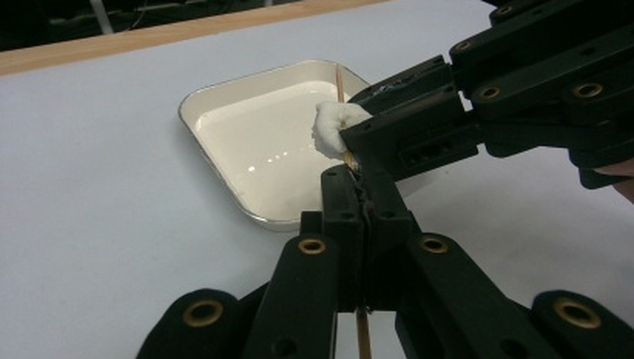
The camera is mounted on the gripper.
Let me know whether point <62, 28> is farther from the camera than 300 centimetres. (Y/N)
N
Compared with point <145, 11>, is point <249, 267> farther from the camera? (Y/N)
N
From the camera, how far is point <515, 234> in centimeters? Reply in plain English.
Roughly 21.0 centimetres from the viewpoint.
Does the camera see point <403, 45> from a shorter distance than point <434, 188>? (Y/N)
N
Quick one: depth of point <400, 117> in centimeters? Reply in plain English.
The depth is 10.4 centimetres.
Now find how far point <403, 45> is from point <62, 28>. (Unit: centimeters) Reply in plain English.
I'd say 188.6 centimetres.
